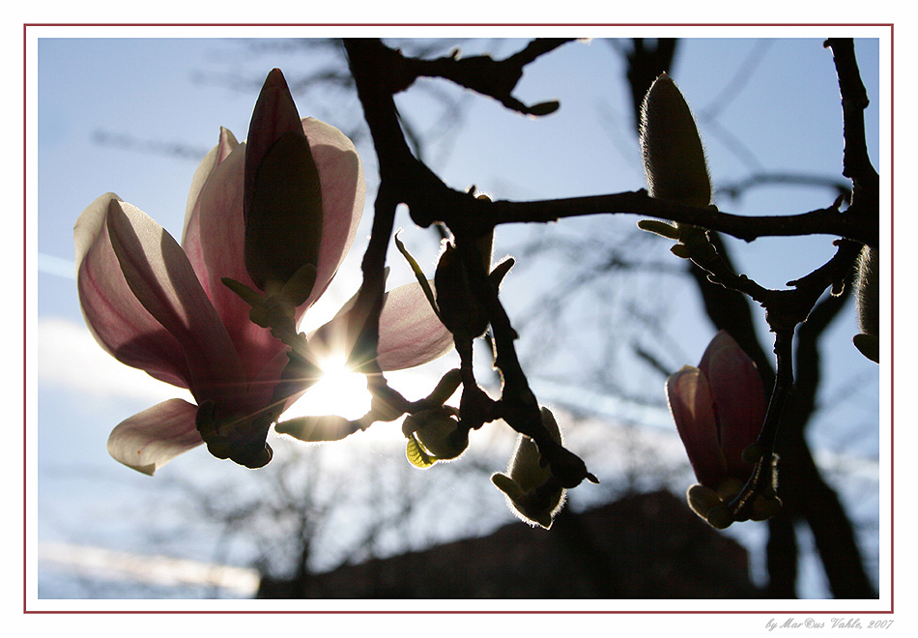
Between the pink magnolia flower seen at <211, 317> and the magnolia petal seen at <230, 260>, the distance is 0.021 m.
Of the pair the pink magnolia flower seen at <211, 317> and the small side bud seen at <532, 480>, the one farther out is the small side bud.
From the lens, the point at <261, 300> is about 0.283 m away.
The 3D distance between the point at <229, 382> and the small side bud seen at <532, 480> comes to 0.119 m.
